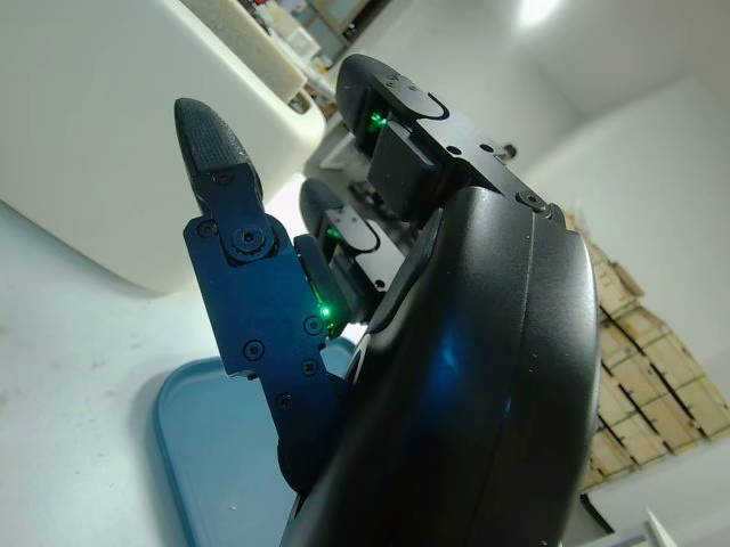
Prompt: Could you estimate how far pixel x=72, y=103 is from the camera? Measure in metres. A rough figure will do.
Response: Around 0.19 metres.

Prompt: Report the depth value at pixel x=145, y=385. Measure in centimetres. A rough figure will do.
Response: Around 22 centimetres.

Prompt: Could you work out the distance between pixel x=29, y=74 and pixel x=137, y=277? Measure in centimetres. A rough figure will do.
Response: Around 13 centimetres.

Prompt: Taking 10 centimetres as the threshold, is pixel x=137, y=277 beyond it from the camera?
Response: Yes.

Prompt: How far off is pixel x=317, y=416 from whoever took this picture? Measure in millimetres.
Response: Around 68 millimetres.

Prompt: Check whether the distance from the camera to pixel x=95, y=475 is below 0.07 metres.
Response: No.

